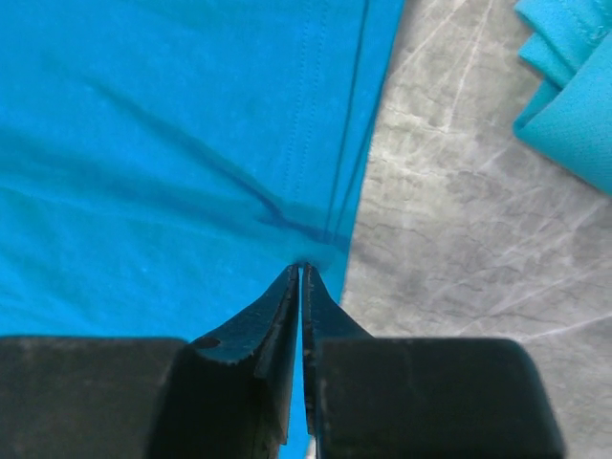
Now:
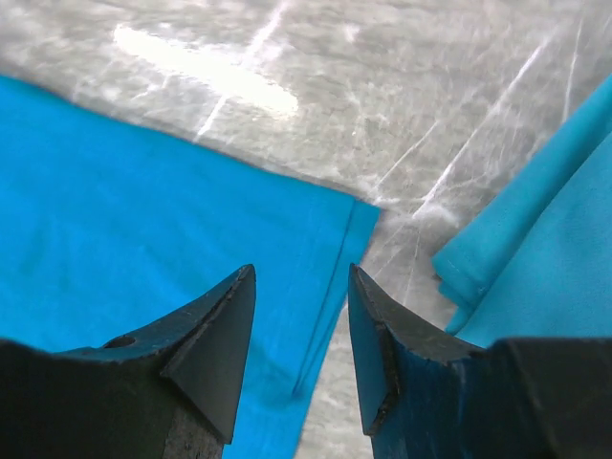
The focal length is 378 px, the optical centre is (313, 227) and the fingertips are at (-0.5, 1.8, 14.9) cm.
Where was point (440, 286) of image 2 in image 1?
[522, 46]
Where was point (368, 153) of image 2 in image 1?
out of view
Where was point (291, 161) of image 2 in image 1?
out of view
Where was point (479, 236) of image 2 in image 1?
out of view
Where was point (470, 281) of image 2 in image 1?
[579, 22]
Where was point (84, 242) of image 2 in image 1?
out of view
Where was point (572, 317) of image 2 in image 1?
out of view
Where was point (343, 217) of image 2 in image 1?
out of view
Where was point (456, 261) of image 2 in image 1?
out of view
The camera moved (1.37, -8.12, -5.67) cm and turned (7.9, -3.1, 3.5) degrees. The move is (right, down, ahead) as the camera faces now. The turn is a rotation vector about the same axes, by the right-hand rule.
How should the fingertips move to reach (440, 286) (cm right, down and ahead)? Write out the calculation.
Same point in image 1: (522, 46)
Lens distortion: small
With the camera's turn undone = (522, 46) rotated by (-7.9, 3.1, -3.5) degrees = (527, 90)
Disparity in y = 90 - 286 = -196 px
Pixels from centre = 90 - 227 = -137 px
Depth = (focal length · move down - pixels from centre · move ahead) / disparity = (378 · (-8.12) - (-137) · (-5.67)) / (-196) = (-3069.36 - 776.79) / (-196) = -3846.15 / (-196) = 19.6 cm
Right of the camera = (x - centre x) · depth / focal length = (440 - 313) · 19.6 / 378 = 6.6 cm
Down from the camera = (y - centre y) · depth / focal length = (286 - 227) · 19.6 / 378 = 3.1 cm
Offset = (right, down, depth) - fingertips = (6.6, 3.1, 19.6) - (-0.5, 1.8, 14.9) = (7.1, 1.3, 4.7) cm
Between the fingers? no
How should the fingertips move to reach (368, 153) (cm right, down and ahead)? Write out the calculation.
Same point in image 1: out of view, so can't triangulate
Depth by eye ≈ 19.3 cm
Right of the camera = (x - centre x) · depth / focal length = (368 - 313) · 19.3 / 378 = 2.8 cm
Down from the camera = (y - centre y) · depth / focal length = (153 - 227) · 19.3 / 378 = -3.8 cm
Offset = (right, down, depth) - fingertips = (2.8, -3.8, 19.3) - (-0.5, 1.8, 14.9) = (3.3, -5.6, 4.4) cm
Between the fingers? no
